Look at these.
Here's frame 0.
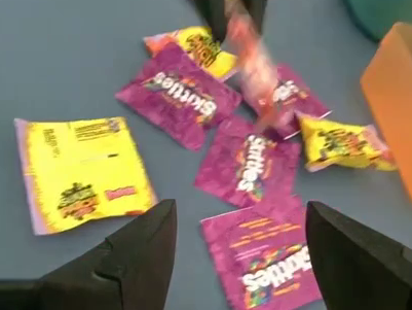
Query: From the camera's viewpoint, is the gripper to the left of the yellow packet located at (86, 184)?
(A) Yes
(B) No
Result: B
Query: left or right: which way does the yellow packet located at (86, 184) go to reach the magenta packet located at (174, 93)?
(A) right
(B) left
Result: A
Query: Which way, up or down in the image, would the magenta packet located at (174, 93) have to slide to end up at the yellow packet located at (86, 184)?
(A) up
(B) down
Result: B
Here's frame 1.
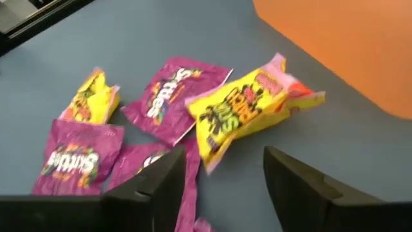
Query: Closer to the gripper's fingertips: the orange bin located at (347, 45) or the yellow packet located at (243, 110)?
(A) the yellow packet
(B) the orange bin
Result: A
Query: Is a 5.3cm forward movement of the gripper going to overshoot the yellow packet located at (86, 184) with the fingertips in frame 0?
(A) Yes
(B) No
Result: B
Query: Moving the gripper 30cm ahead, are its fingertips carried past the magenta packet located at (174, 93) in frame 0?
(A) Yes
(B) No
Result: A
